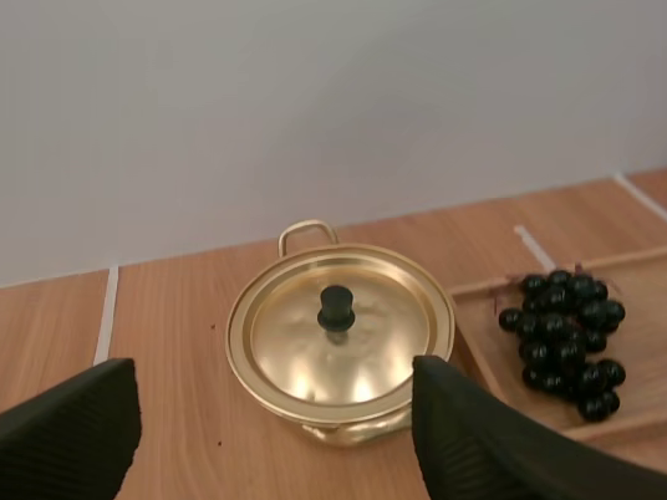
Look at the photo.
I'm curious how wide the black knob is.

23 millimeters

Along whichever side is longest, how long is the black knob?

34 millimeters

